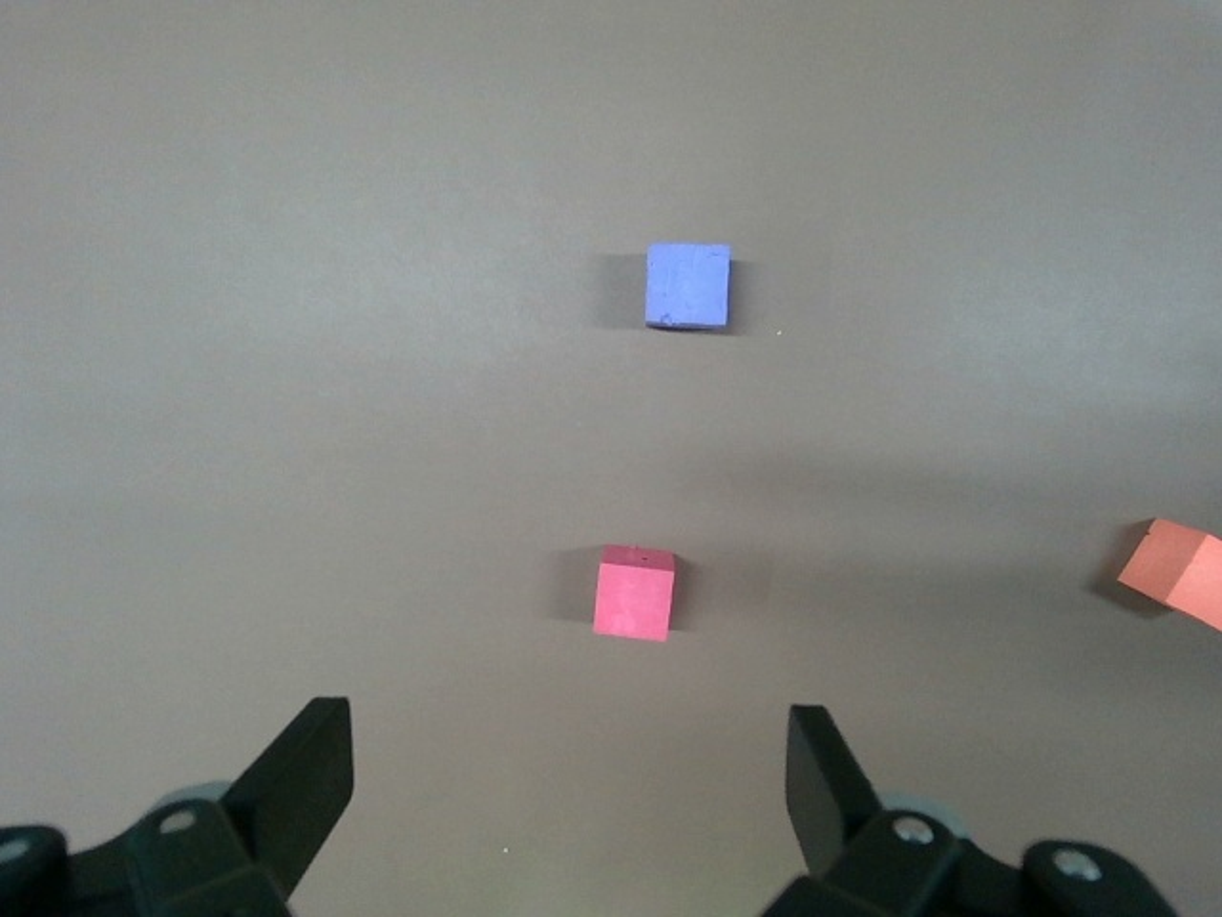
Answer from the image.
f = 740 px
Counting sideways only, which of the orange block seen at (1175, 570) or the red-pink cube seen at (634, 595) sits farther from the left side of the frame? the orange block
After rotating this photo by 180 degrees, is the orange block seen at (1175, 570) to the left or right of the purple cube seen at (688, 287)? left
